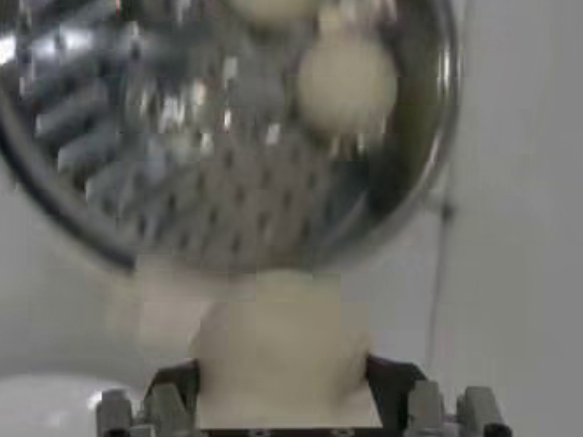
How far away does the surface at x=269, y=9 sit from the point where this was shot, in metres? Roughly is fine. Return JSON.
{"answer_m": 0.39}
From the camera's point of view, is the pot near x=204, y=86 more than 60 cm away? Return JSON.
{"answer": false}
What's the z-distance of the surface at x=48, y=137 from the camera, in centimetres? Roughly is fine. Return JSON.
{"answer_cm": 33}
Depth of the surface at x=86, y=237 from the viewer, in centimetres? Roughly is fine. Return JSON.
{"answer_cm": 32}
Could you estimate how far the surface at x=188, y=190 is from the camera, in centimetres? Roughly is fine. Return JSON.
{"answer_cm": 37}
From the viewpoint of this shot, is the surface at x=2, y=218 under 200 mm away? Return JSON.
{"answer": false}
